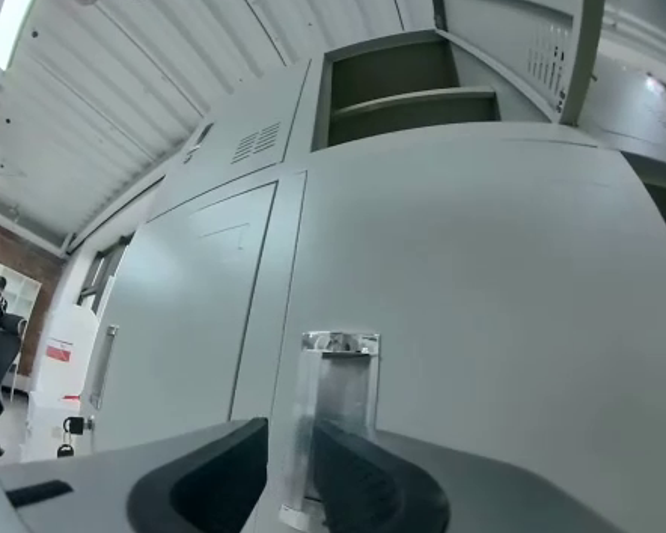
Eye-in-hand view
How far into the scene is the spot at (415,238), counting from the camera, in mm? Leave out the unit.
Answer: 137
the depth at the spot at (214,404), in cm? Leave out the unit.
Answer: 11.7
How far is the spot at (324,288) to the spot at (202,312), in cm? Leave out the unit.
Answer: 10.3
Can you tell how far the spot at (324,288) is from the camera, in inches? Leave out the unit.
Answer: 5.4
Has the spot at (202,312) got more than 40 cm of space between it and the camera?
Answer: no
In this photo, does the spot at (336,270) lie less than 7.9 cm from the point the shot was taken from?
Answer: no
